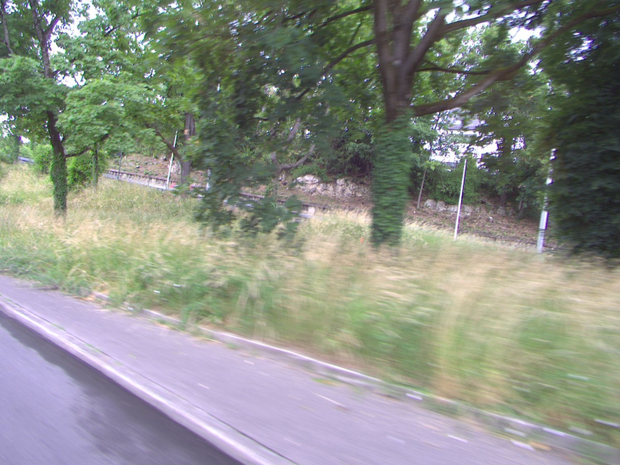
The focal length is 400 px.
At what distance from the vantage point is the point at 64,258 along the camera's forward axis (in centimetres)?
788

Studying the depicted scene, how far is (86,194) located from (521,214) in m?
38.8

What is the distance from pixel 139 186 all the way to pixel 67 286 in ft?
82.2

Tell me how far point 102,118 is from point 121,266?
6.95 metres

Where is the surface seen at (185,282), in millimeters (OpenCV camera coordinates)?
(-1867, 729, 5928)

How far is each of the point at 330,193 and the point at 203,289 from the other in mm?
38674

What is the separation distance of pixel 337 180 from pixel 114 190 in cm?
2284

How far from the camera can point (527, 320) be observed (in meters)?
4.45

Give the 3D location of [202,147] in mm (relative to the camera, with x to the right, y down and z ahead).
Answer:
(-2744, -2066, 10119)

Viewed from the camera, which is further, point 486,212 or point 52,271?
point 486,212

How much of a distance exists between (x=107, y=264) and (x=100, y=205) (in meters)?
22.8

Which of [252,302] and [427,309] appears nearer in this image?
[427,309]

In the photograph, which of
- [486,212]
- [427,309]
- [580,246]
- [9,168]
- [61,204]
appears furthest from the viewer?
[486,212]

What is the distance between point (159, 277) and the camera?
648 centimetres

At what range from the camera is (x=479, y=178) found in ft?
145

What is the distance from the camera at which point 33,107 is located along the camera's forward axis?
1501 cm

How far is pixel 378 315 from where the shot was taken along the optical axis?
4.65 m

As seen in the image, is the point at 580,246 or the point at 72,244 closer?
the point at 72,244

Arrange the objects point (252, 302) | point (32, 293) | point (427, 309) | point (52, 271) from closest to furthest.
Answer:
point (427, 309)
point (252, 302)
point (32, 293)
point (52, 271)

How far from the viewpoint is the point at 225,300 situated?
225 inches

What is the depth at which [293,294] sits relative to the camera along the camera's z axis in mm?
5556

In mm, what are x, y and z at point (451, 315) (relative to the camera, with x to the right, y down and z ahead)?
(1319, 751, 3768)

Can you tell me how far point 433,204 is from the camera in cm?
4216
